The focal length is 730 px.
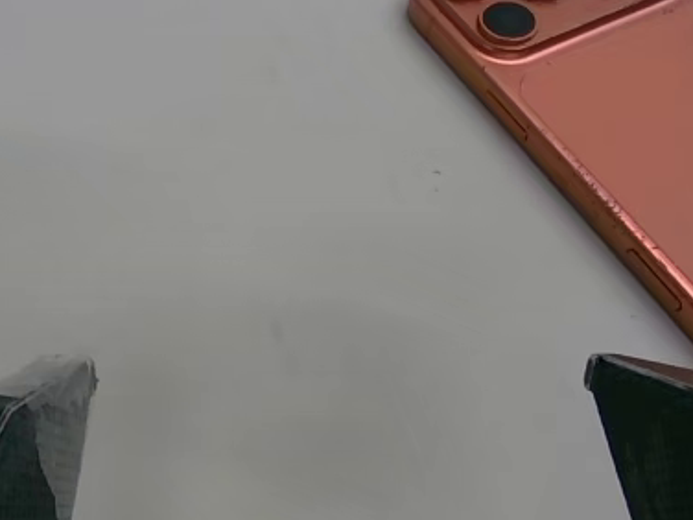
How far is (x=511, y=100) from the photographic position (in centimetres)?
18.5

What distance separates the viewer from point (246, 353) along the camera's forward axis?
0.483ft

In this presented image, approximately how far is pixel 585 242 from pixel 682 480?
0.10 metres

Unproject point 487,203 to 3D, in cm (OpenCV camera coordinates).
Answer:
(3.4, -1.3, 18.4)

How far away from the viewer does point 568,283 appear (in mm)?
171

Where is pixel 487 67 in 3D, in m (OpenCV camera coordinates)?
(0.034, -0.047, 0.189)

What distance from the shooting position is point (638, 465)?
0.09m

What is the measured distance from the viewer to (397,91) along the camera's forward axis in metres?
0.20

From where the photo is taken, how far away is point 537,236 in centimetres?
17.8

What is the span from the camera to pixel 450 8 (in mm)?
196

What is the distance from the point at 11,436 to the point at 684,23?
20.6cm

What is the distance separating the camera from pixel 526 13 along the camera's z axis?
0.20m

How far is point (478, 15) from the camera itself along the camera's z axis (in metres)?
0.19

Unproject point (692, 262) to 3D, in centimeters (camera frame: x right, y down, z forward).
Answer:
(7.3, 0.1, 16.4)

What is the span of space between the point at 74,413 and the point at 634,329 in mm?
125
